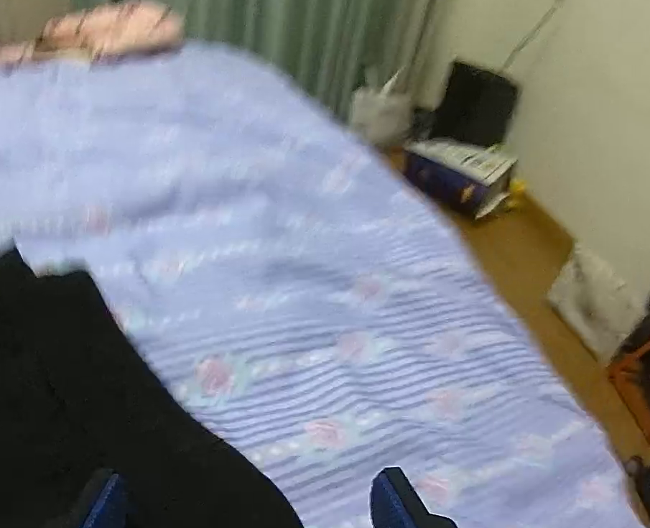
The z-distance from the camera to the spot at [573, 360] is four feet.
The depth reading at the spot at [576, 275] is four feet.
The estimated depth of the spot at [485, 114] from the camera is six feet.
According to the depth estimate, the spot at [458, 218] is five feet from the camera.
